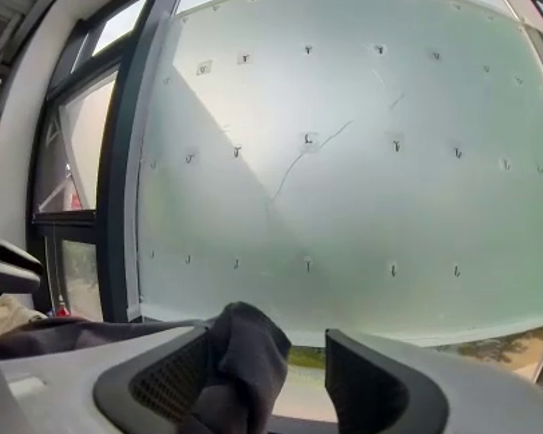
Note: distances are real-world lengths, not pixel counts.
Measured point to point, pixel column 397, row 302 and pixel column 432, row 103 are 51.7 cm apart.
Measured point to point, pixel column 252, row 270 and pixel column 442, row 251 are 48.2 cm apart.
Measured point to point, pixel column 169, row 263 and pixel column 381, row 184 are 63.1 cm apart.
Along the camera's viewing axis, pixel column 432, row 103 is 40.8 cm out.
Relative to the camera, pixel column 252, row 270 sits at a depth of 50.7 cm.
